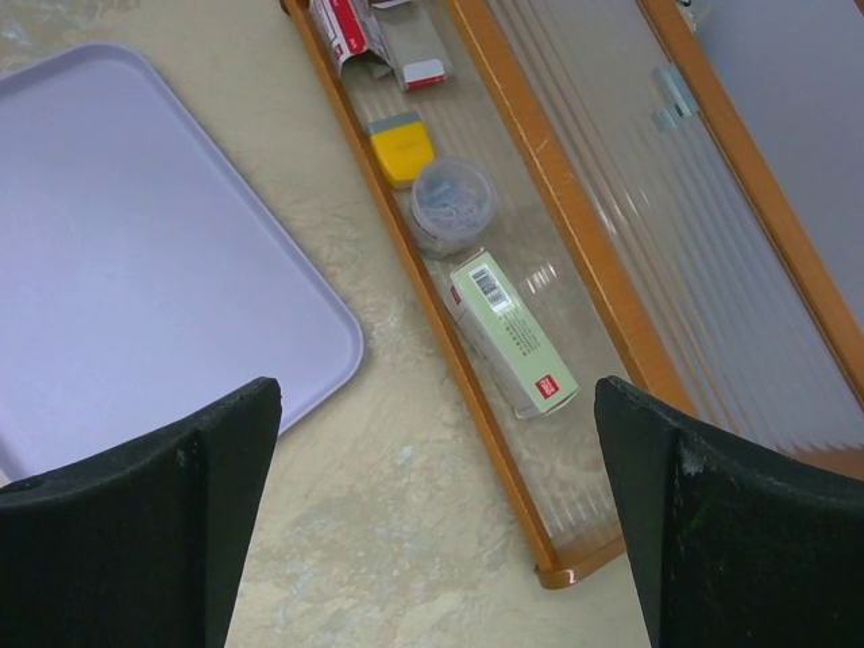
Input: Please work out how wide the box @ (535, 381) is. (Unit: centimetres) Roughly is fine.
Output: That'd be about 5 cm.
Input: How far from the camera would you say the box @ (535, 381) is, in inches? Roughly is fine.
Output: About 14 in.
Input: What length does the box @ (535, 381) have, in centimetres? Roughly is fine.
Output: I'd put the box @ (535, 381) at 11 cm.
